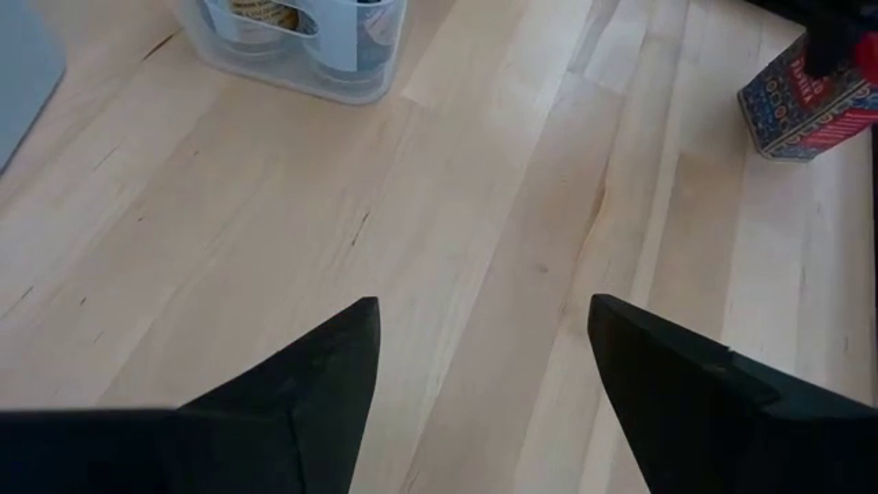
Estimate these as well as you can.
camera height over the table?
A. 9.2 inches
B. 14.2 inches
A
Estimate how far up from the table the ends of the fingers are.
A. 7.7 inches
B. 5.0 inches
B
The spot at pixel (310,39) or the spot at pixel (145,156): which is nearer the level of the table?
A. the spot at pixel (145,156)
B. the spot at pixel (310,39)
A
